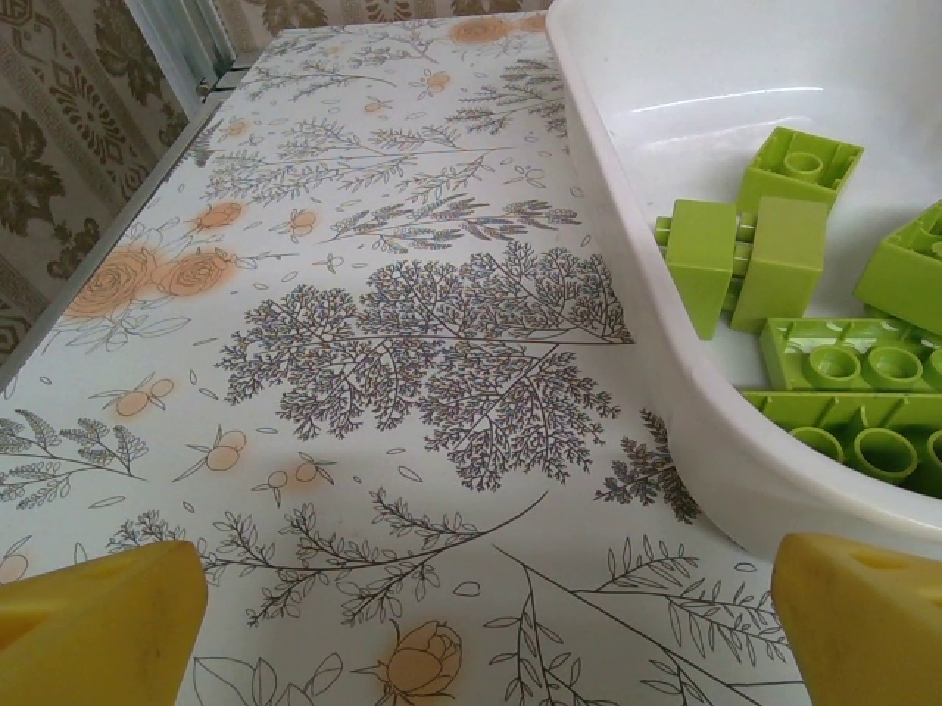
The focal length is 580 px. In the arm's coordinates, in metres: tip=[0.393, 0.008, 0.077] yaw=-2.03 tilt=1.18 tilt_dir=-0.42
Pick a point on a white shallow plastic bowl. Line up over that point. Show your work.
White shallow plastic bowl: at (679, 84)
Where the gripper would land: (513, 659)
Error right in the image ≈ 0.090 m
Error up in the image ≈ 0.232 m
Image right, in the arm's axes = (cos(yaw), sin(yaw)) = (cos(-2.03), sin(-2.03)) = (-0.443, -0.896)
Image up, in the arm's axes = (-sin(yaw), cos(yaw)) = (0.896, -0.443)
Move = error right * image right + error up * image up = 0.090 * (-0.443, -0.896) + 0.232 * (0.896, -0.443) = (0.168, -0.183) m
Goal = tip + move = (0.393, 0.008) + (0.168, -0.183) = (0.561, -0.175) m
Distance to move = sqrt(0.168^2 + (-0.183)^2) = 0.248 m
Already lined up (within 0.02 m)? 0.248 >= 0.02, so no
